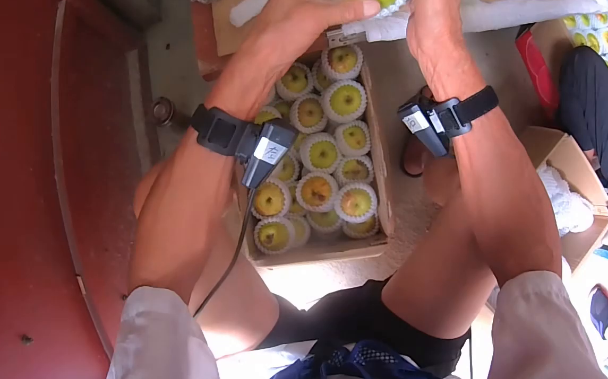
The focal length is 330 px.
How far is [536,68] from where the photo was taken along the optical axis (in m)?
0.736

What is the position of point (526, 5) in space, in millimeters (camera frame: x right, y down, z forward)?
(372, -311, 392)

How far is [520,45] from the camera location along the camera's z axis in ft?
2.499

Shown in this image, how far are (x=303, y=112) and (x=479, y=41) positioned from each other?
0.625 metres

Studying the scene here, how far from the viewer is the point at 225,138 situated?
0.277 metres

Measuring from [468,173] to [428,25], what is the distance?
14.7 cm

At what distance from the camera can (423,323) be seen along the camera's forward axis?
1.378ft

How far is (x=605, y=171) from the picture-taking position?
490mm

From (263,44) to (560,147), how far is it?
697 millimetres

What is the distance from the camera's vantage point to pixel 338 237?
2.335 ft

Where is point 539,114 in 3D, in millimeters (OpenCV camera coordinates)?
(648, -202, 712)

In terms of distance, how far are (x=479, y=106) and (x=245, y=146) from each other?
220mm

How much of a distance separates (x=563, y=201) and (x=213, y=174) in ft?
2.345

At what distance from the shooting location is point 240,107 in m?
0.278

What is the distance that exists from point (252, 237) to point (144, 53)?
68.0 centimetres

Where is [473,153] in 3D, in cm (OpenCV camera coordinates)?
(16.0, -3.3, 27.8)

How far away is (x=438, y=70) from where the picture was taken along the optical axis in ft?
0.878

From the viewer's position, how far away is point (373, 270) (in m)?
0.824
